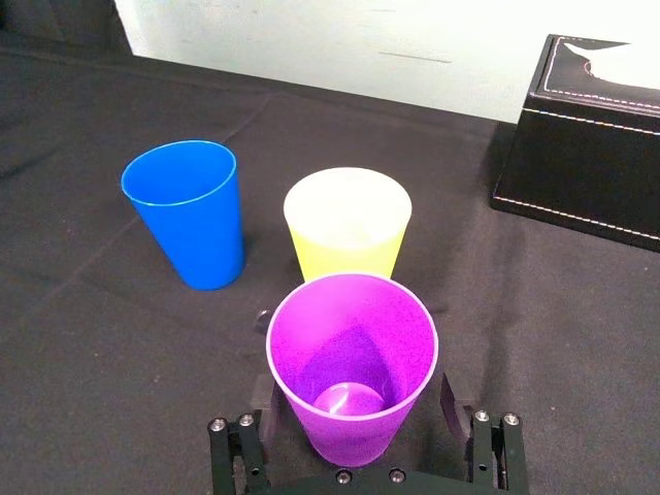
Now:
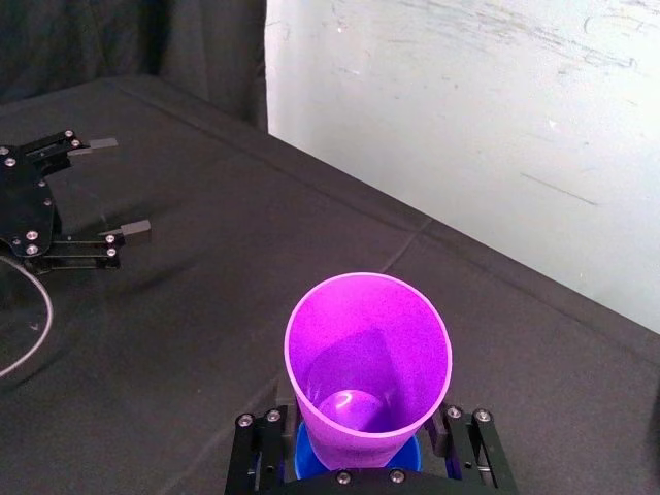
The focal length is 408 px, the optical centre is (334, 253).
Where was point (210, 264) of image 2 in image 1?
[76, 151]
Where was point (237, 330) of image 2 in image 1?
[108, 187]
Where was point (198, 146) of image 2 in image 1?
[52, 74]
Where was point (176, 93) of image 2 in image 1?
[22, 39]
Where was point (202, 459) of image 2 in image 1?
[82, 274]
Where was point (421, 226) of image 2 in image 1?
[279, 88]
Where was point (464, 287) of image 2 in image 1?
[321, 119]
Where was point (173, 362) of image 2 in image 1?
[46, 220]
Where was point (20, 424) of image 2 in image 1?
out of view
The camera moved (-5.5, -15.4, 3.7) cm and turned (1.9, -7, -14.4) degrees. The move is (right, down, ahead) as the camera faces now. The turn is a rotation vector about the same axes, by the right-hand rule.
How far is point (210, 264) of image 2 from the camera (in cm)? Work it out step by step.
Match in image 1: (76, 151)
Lens distortion: small
Corrected for the turn = (76, 151) rotated by (-1.9, 7, 14.4) degrees = (171, 120)
Shift in y = 120 − 264 = -144 px
Pixels from centre = 120 − 253 = -133 px
Depth = (focal length × move down − pixels from centre × move ahead) ÷ shift = (408 × (-15.4) − (-133) × 3.7) ÷ (-144) = (-6283.2 − (-492.1)) ÷ (-144) = -5791.1 ÷ (-144) = 40.2 cm
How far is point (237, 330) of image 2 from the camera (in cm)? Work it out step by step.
Match in image 1: (108, 187)
Lens distortion: small
Corrected for the turn = (108, 187) rotated by (-1.9, 7, 14.4) degrees = (190, 159)
Shift in y = 159 − 330 = -171 px
Pixels from centre = 159 − 253 = -94 px
Depth = (focal length × move down − pixels from centre × move ahead) ÷ shift = (408 × (-15.4) − (-94) × 3.7) ÷ (-171) = (-6283.2 − (-347.8)) ÷ (-171) = -5935.4 ÷ (-171) = 34.7 cm
